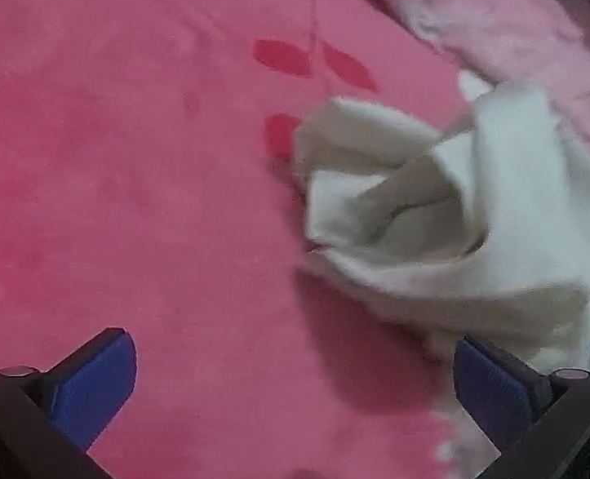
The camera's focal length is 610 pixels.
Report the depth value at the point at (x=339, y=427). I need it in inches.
I'd say 8.1 in.
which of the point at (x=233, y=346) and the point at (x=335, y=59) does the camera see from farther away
I think the point at (x=335, y=59).
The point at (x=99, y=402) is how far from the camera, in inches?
It's roughly 4.7 in from the lens.
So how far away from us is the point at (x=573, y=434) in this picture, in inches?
Roughly 3.1 in from the viewpoint.
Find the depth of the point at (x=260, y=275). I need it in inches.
Its depth is about 9.3 in.
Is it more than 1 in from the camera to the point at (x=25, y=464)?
yes
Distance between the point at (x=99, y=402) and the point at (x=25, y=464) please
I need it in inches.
1.9 in or so.
